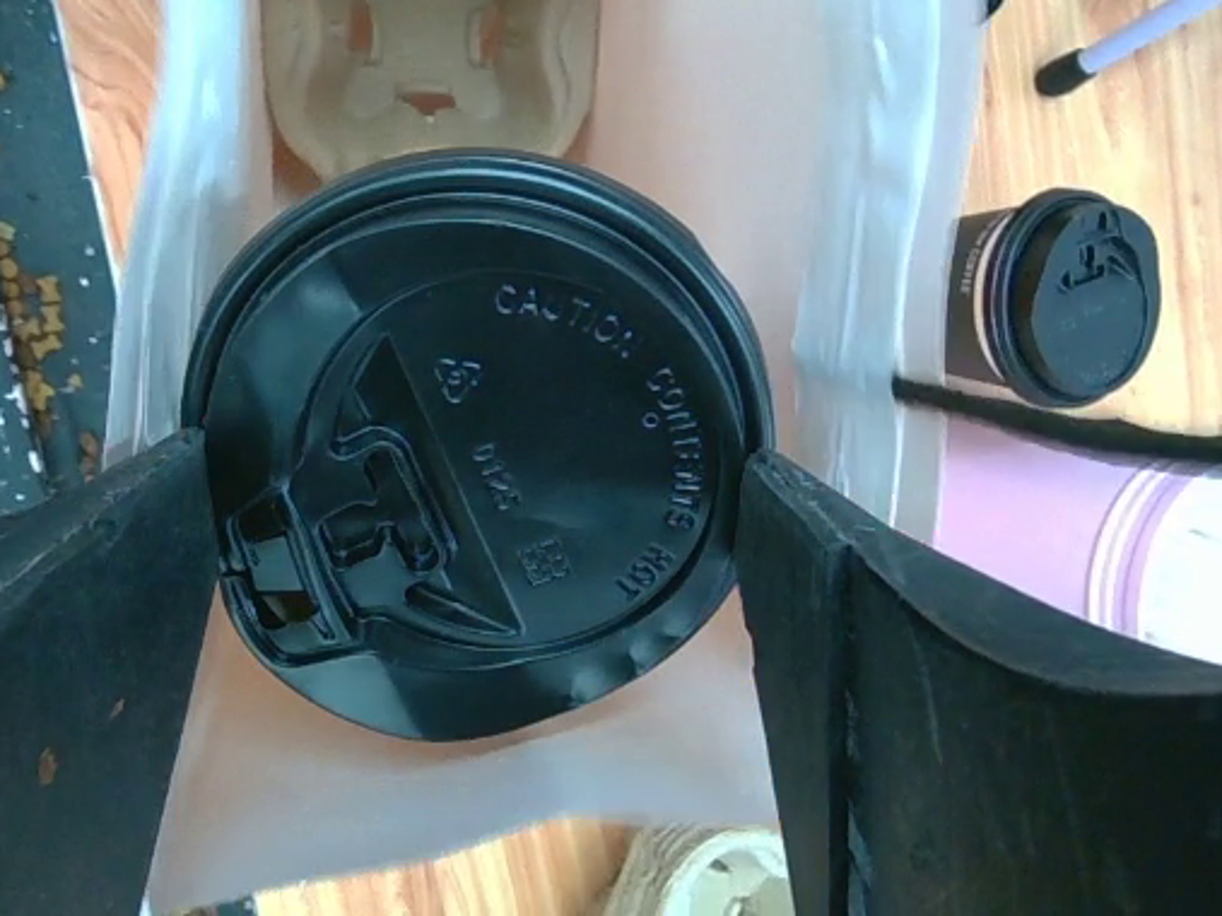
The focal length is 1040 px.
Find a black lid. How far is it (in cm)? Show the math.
Position in the image: (473, 398)
Opposite edges: (419, 158), (547, 715)
Apparent size = sqrt((547 - 419)^2 + (715 - 158)^2) = 572 px
Real size: about 8.1 cm
Distance from the camera = focal length * real size / apparent size = 1040 * 8.1 / 572 = 14.7 cm
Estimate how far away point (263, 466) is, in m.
0.140
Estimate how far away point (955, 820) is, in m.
0.072
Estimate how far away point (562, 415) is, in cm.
13.8
